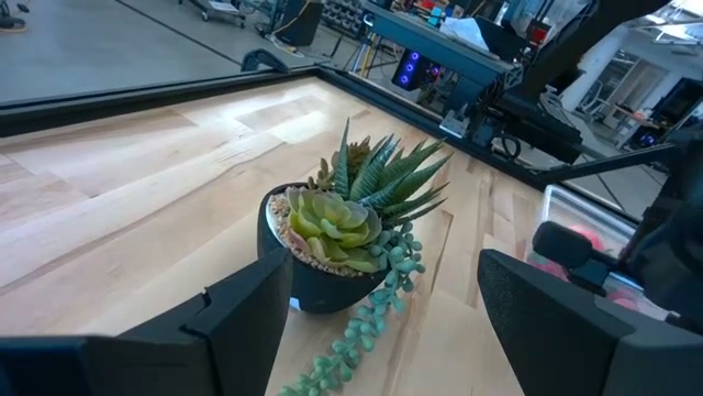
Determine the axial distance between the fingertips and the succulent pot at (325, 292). That'd be 91 millimeters.
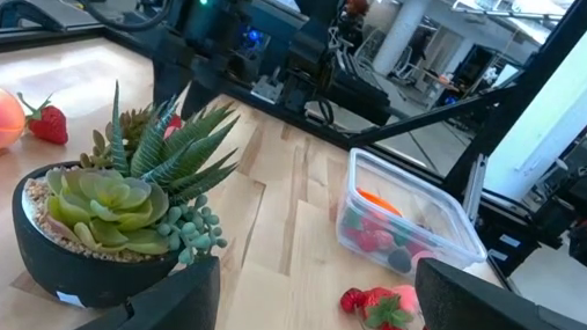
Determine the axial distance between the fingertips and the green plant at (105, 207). That'd be 74 millimeters.
